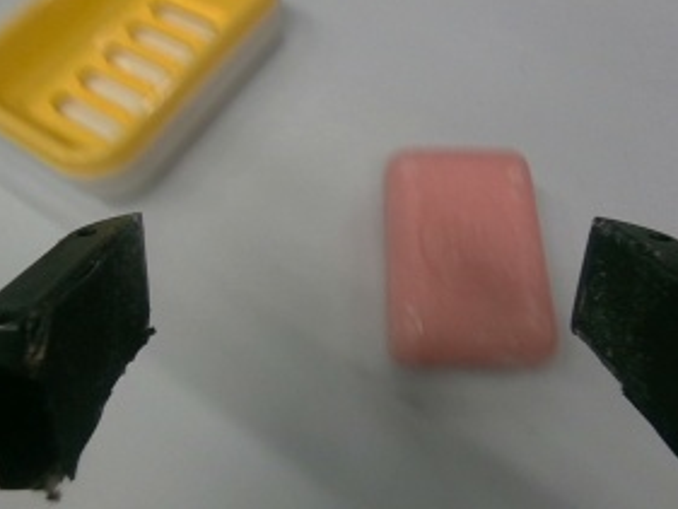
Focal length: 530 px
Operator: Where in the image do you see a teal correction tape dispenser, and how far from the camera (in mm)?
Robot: I don't see a teal correction tape dispenser.
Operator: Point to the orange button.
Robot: I'd need a view that shows the orange button, and this one doesn't.
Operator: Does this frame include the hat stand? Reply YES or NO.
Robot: NO.
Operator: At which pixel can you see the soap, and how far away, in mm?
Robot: 469,254, 175 millimetres
